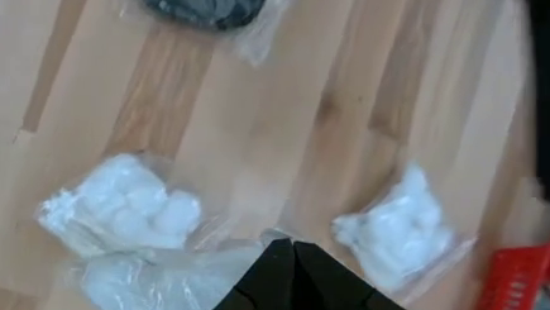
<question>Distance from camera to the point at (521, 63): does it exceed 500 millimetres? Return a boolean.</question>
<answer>False</answer>
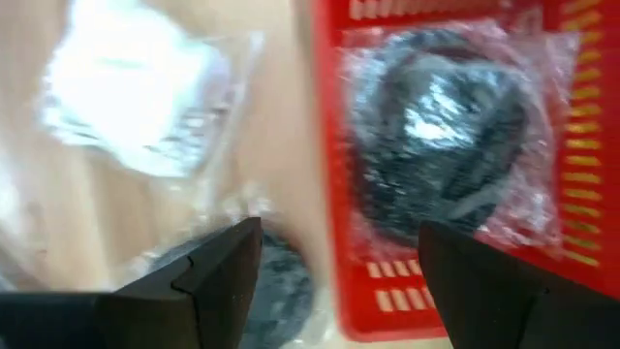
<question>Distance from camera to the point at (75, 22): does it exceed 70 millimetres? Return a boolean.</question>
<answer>True</answer>
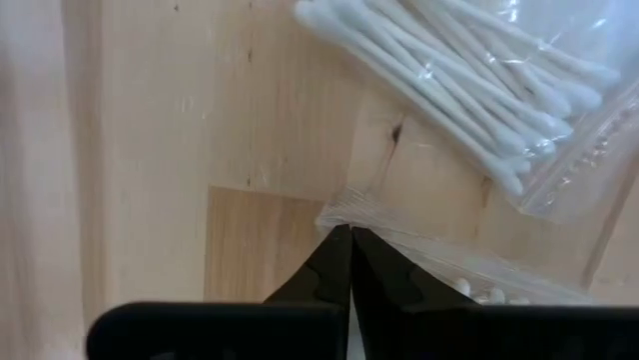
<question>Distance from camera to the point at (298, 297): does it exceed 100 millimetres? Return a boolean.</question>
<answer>False</answer>
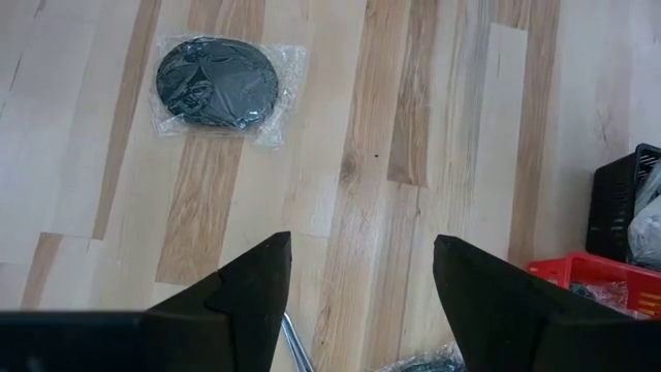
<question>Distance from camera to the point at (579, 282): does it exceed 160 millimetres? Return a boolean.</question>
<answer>True</answer>
